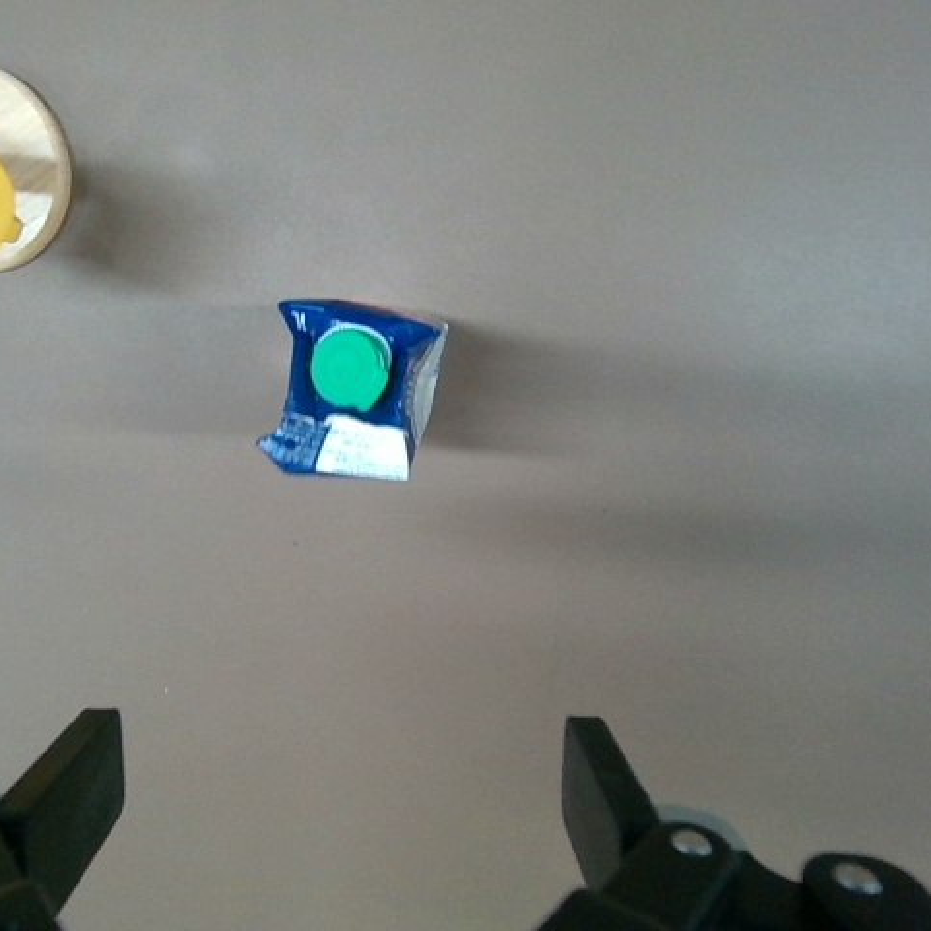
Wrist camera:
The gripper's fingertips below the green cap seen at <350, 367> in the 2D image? Yes.
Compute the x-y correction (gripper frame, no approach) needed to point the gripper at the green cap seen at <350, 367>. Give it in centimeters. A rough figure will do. Go 1 centimeter to the left and 9 centimeters up.
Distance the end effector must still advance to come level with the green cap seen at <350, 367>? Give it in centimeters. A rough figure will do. 15 centimeters from the fingertips.
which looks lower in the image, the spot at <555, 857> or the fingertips In the image, the spot at <555, 857> appears lower than the fingertips.
